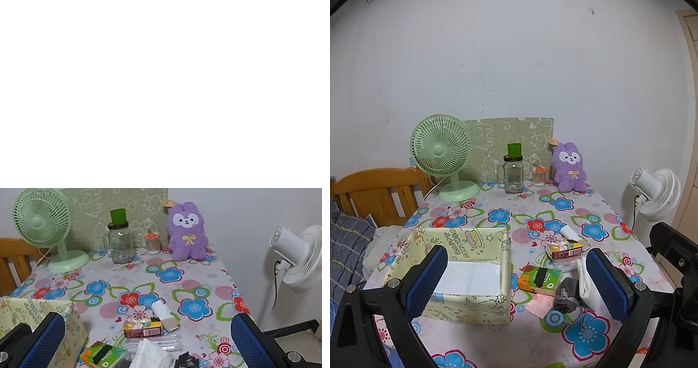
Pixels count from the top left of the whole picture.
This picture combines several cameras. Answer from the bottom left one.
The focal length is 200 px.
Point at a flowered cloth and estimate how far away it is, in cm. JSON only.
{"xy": [182, 275], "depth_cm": 58.4}
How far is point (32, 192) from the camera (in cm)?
52.0
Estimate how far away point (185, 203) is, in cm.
72.2
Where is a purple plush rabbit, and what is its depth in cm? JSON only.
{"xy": [187, 232], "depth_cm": 65.8}
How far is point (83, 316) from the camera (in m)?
0.450
